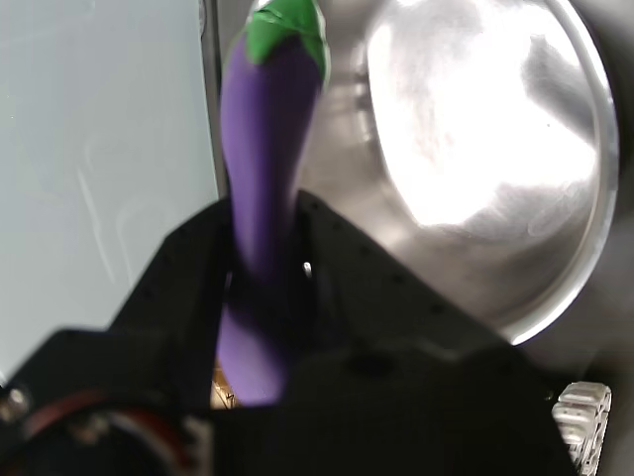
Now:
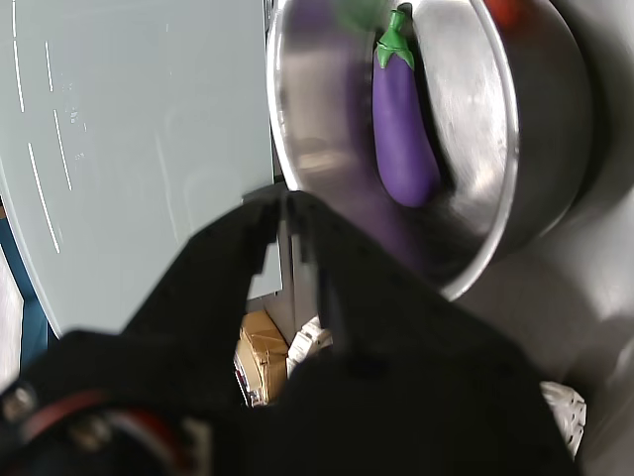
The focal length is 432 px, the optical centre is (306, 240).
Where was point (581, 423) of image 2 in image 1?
[608, 409]
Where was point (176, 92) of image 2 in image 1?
[106, 122]
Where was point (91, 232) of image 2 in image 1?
[34, 291]
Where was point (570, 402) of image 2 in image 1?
[604, 395]
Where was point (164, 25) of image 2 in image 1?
[88, 47]
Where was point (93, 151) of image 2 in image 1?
[24, 201]
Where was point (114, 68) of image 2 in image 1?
[37, 103]
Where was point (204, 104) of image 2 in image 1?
[137, 132]
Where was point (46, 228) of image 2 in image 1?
out of view
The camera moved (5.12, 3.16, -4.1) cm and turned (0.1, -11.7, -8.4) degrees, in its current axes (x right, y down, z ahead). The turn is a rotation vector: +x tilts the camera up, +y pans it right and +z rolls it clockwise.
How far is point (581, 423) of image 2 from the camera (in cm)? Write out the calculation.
Match in image 1: (608, 409)
Lens distortion: too large to triangulate
Depth: about 21.2 cm
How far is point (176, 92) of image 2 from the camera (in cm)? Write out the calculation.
Match in image 1: (106, 122)
Lens distortion: too large to triangulate
Depth: about 48.9 cm
